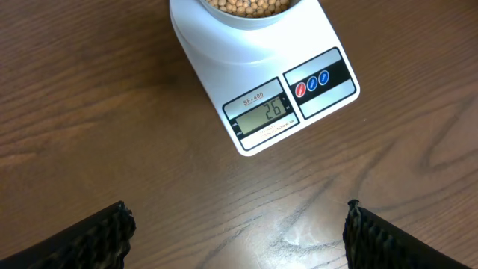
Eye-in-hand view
Question: In this picture, the white scale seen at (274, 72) is left of the gripper or right?
Answer: right

